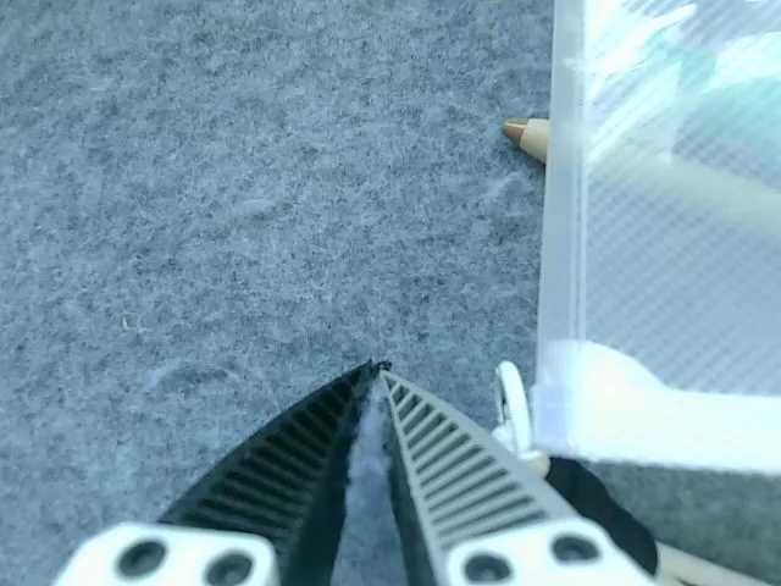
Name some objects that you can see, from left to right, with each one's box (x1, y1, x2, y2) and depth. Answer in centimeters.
1. beige pencil: [502, 118, 548, 162]; 13.4 cm
2. clear plastic container: [532, 0, 781, 472]; 12.4 cm

